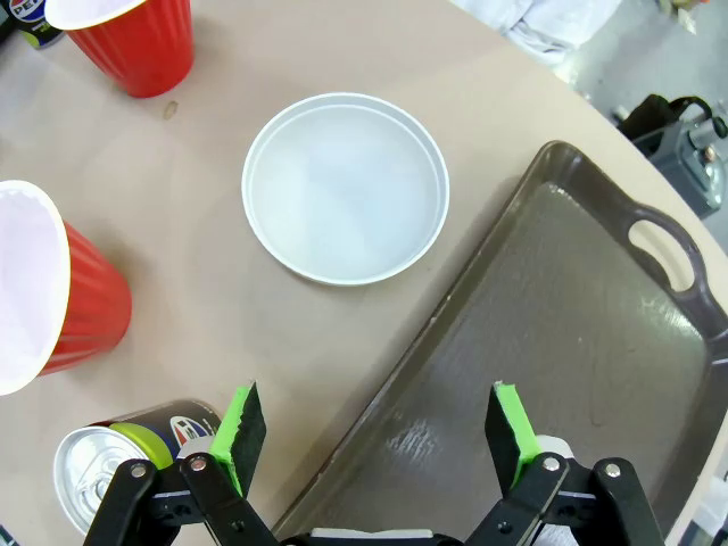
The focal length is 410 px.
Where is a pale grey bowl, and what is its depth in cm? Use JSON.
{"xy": [344, 188], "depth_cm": 26.3}
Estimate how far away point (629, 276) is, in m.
0.28
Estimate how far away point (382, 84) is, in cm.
28.5
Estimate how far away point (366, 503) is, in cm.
23.3
